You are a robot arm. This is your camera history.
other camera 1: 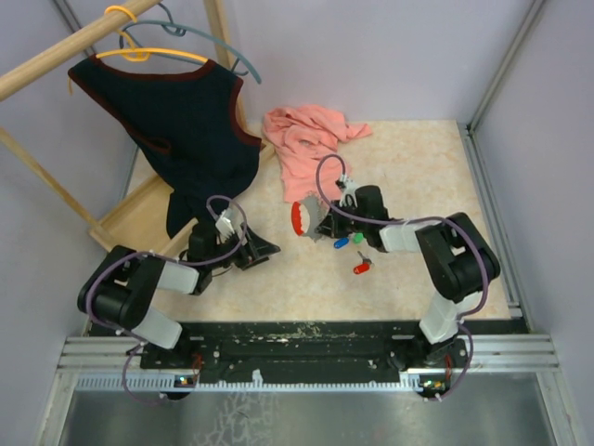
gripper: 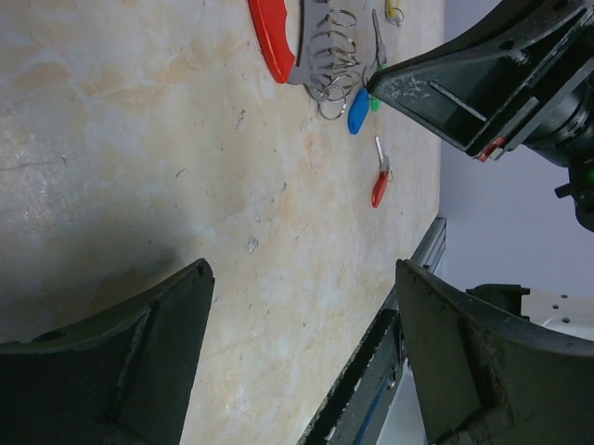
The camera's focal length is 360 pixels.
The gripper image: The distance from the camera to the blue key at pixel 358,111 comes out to 0.30 m.
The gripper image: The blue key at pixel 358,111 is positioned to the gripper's right.
